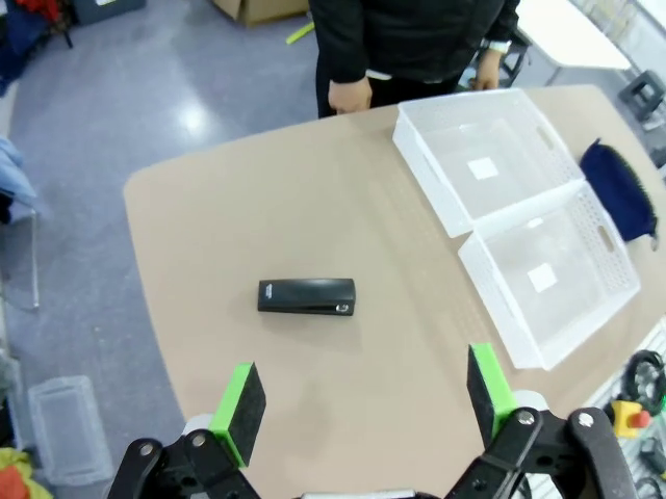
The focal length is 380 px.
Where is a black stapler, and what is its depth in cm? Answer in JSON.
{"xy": [307, 295], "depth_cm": 42.3}
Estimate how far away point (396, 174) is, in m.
0.569
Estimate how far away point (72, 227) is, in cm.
134.5
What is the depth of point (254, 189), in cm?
51.9
